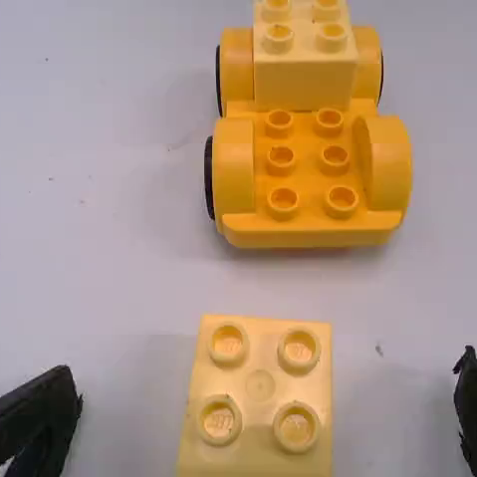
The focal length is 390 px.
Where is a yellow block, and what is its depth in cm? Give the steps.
Position in the image: (259, 418)
Opposite edges: (188, 396), (331, 396)
Apparent span = 331 - 188 = 143 px
True span ≈ 3.1 cm
Distance from the camera = focal length · true span / apparent span = 390 · 3.1 / 143 = 8.5 cm
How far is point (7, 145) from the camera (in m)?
0.15
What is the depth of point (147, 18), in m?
0.20
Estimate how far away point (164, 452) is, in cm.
9.8
